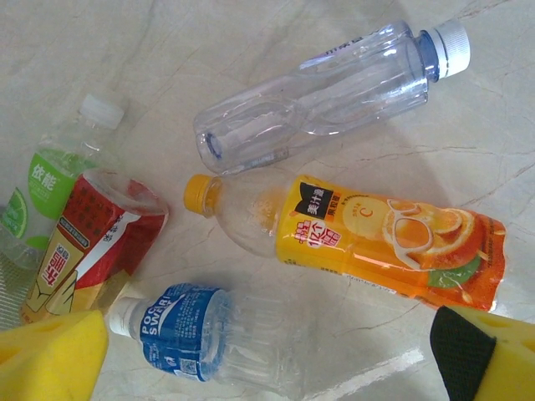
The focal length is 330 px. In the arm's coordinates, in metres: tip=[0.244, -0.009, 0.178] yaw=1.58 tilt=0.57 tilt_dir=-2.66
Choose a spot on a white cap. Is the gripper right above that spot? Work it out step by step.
White cap: at (448, 37)
Where the gripper would land: (321, 265)
Error right in the picture ≈ 0.077 m
Error up in the picture ≈ 0.136 m
Picture right, in the arm's axes = (cos(yaw), sin(yaw)) = (cos(1.58), sin(1.58)) = (-0.009, 1.000)
Picture up, in the arm's axes = (-sin(yaw), cos(yaw)) = (-1.000, -0.009)
Move = error right · picture right + error up · picture up = 0.077 · (-0.009, 1.000) + 0.136 · (-1.000, -0.009) = (-0.137, 0.076) m
New position = tip + move = (0.244, -0.009) + (-0.137, 0.076) = (0.107, 0.067) m
Length of the move = √((-0.137)² + 0.076²) = 0.157 m
Lined up (within 0.02 m)? 0.157 ≥ 0.02, so no
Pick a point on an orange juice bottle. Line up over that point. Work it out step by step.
Orange juice bottle: at (426, 252)
Where the gripper would land: (321, 265)
Error right in the picture ≈ 0.058 m
Error up in the picture ≈ 0.010 m
Picture right, in the arm's axes = (cos(yaw), sin(yaw)) = (cos(1.58), sin(1.58)) = (-0.009, 1.000)
Picture up, in the arm's axes = (-sin(yaw), cos(yaw)) = (-1.000, -0.009)
Move = error right · picture right + error up · picture up = 0.058 · (-0.009, 1.000) + 0.010 · (-1.000, -0.009) = (-0.011, 0.058) m
New position = tip + move = (0.244, -0.009) + (-0.011, 0.058) = (0.233, 0.049) m
Length of the move = √((-0.011)² + 0.058²) = 0.059 m
Lined up already (within 0.02 m)? 0.059 ≥ 0.02, so no
